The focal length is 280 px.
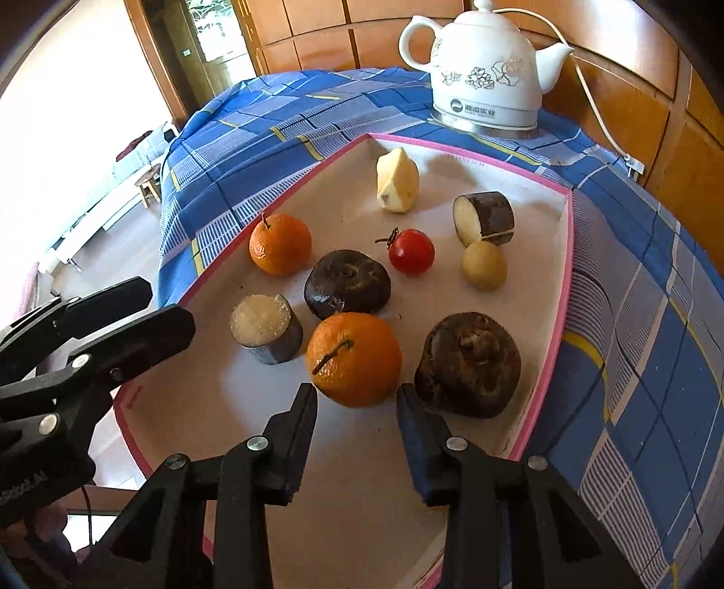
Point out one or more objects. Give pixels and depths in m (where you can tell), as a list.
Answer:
- dark round fruit (346, 283): 0.134 m
- small yellow fruit (484, 265): 0.135 m
- cherry tomato (412, 252): 0.146 m
- pale wedge (398, 181): 0.168 m
- white kettle (486, 77)

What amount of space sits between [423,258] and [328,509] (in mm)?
136

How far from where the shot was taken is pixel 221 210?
239 millimetres

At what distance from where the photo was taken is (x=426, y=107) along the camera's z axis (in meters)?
0.316

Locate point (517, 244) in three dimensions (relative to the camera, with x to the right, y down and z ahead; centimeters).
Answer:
(11.0, -4.9, 16.1)

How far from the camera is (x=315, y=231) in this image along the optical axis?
0.637 ft

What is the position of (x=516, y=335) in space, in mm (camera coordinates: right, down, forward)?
(86, 10, 131)

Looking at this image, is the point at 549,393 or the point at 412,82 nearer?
the point at 549,393

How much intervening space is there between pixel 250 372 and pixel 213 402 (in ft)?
0.097

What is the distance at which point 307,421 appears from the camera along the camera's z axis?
9.6 centimetres

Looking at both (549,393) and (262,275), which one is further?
(262,275)

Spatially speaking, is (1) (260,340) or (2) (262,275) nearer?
(1) (260,340)

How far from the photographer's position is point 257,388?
0.141 meters

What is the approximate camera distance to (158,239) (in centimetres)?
124.0

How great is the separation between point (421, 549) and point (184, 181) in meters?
0.479

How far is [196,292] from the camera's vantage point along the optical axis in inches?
6.00

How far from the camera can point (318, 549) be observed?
0.095 m

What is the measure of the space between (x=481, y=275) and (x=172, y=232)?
267mm
